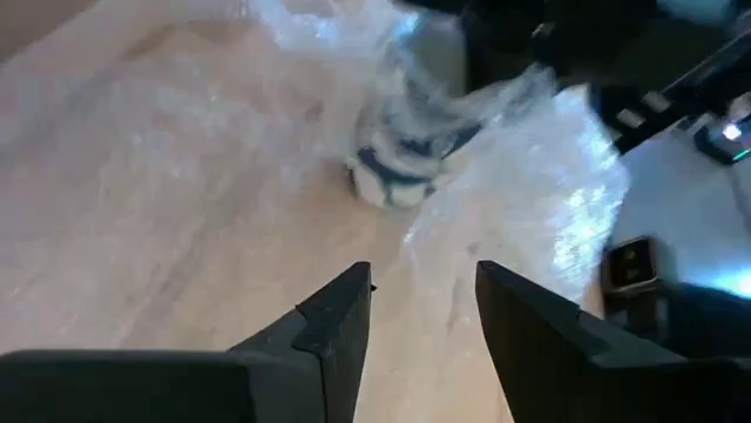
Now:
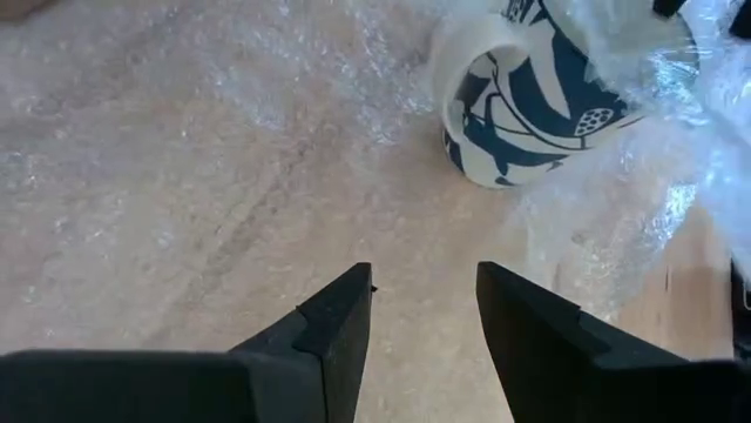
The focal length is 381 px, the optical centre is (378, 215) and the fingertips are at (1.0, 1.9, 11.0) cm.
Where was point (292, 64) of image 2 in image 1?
[207, 120]
